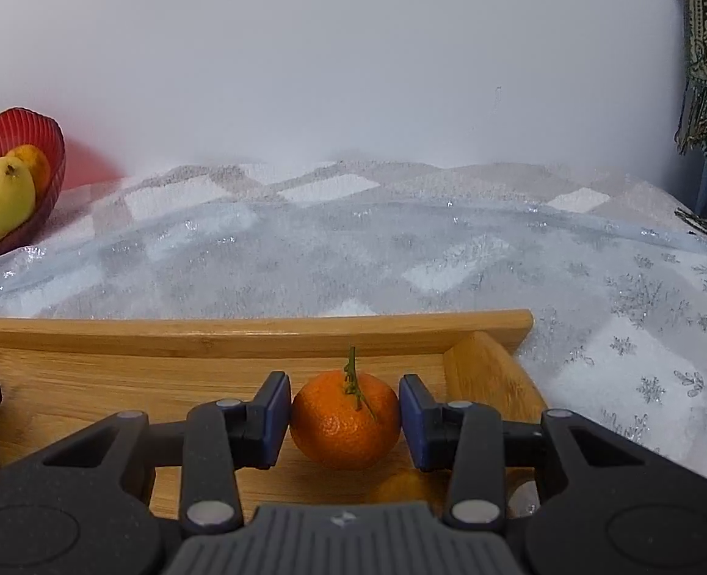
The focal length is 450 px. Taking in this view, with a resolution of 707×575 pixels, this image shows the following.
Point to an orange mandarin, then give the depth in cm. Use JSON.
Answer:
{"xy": [339, 429], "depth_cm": 12.8}

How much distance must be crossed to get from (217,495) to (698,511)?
0.074m

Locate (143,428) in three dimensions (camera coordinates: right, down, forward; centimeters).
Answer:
(-4.3, 2.9, 8.3)

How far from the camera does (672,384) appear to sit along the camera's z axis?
0.194 meters

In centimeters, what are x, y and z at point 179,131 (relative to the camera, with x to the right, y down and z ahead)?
(-20.5, -18.3, 48.5)

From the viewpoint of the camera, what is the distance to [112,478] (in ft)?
0.204

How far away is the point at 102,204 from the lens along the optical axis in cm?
42.7

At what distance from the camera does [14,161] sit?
0.328 metres

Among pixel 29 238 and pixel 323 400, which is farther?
pixel 29 238

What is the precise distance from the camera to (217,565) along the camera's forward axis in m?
0.046

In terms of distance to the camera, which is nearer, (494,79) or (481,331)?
(481,331)

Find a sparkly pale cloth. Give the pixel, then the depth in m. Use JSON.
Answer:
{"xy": [624, 323], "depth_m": 0.234}

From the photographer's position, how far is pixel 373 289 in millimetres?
274

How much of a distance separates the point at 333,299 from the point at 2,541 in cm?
23.3

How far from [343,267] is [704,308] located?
25.1 cm

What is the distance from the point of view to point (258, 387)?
20.4cm

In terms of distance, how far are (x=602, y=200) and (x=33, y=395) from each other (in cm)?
46.8

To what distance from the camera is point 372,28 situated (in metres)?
0.410

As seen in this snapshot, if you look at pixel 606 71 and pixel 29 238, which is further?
pixel 606 71
